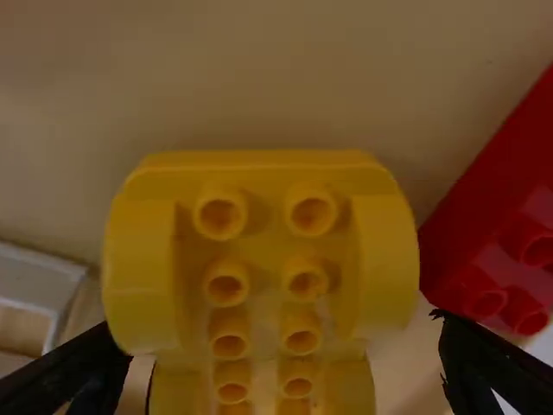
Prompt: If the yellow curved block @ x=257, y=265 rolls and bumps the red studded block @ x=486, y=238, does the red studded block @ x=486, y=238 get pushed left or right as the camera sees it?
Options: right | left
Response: right

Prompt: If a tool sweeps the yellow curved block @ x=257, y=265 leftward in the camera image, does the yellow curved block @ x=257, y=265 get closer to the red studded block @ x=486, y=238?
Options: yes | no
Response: no

